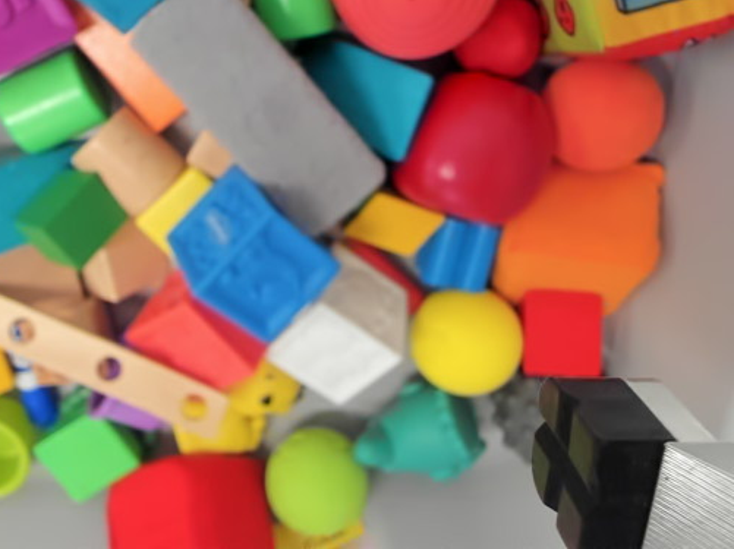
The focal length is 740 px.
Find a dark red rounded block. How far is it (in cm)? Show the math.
Location: (478, 161)
Opposite edges: (448, 214), (516, 84)
Apparent span = √((516 - 448)² + (214 - 84)²) = 147 px
Real span ≈ 6.9 cm
Depth = focal length · real span / apparent span = 740 · 6.9 / 147 = 34.7 cm
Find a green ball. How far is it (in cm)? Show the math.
Location: (315, 483)
Opposite edges: (265, 481), (367, 481)
Apparent span = 367 - 265 = 102 px
Real span ≈ 5.9 cm
Depth = focal length · real span / apparent span = 740 · 5.9 / 102 = 42.8 cm
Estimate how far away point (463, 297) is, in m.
0.41
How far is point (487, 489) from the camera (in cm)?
45.3
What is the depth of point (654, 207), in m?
0.39
